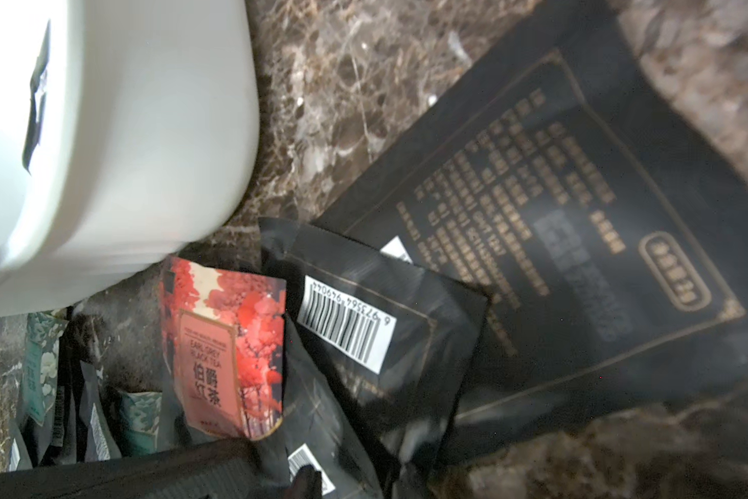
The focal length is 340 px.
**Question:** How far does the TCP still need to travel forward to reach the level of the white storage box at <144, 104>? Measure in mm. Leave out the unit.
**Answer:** 32

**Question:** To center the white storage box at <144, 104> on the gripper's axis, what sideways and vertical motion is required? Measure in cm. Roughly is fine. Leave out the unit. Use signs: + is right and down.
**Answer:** [-5, -9]

